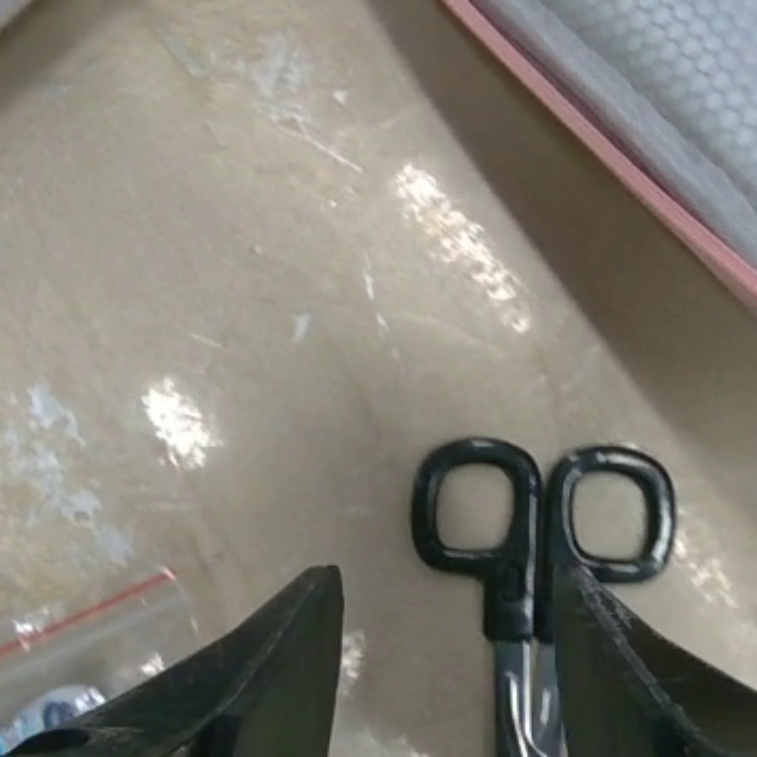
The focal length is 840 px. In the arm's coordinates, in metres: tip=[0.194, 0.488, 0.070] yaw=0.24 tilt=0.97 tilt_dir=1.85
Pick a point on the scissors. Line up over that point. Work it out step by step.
Scissors: pixel (513, 568)
Going straight down, the gripper lands at: (459, 580)
Error right in the image ≈ 0.013 m
Error up in the image ≈ 0.003 m
Image right, in the arm's axes = (cos(yaw), sin(yaw)) = (cos(0.24), sin(0.24)) = (0.971, 0.238)
Image up, in the arm's axes = (-sin(yaw), cos(yaw)) = (-0.238, 0.971)
Move = error right × image right + error up × image up = 0.013 × (0.971, 0.238) + 0.003 × (-0.238, 0.971) = (0.012, 0.006) m
Goal = tip + move = (0.194, 0.488) + (0.012, 0.006) = (0.206, 0.494) m
Distance to move = √(0.012² + 0.006²) = 0.013 m
Lined up before moving (within 0.02 m)? 0.013 < 0.02, so yes
